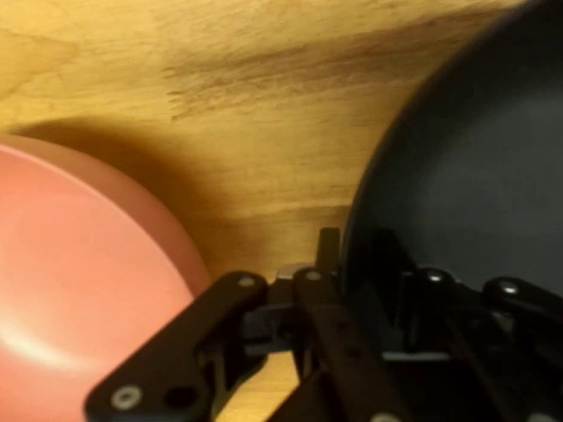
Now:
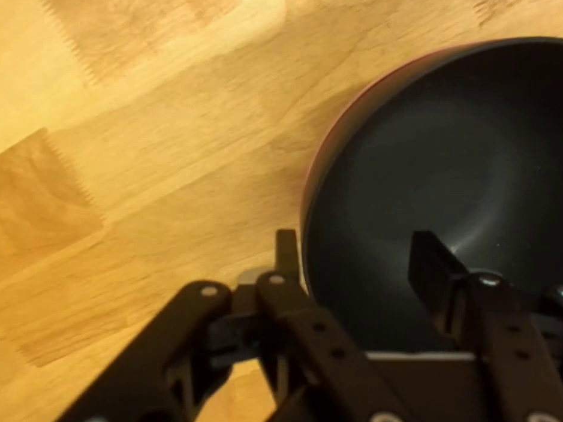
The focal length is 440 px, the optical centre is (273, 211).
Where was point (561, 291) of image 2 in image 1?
on the gripper
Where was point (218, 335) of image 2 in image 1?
on the gripper
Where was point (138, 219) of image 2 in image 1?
out of view
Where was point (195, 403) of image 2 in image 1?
on the gripper
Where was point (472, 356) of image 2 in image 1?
on the gripper
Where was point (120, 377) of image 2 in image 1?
on the gripper
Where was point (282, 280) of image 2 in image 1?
on the gripper
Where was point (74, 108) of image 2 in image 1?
out of view
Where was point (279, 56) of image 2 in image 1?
out of view
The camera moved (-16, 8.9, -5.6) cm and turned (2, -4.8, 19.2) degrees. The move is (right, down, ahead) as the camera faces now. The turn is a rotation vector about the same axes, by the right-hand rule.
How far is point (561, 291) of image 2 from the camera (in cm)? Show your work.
Match in image 1: it moves with the camera, so can't triangulate
Depth ≈ 11.8 cm
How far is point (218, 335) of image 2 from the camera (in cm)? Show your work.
Match in image 1: it moves with the camera, so can't triangulate
Depth ≈ 11.3 cm
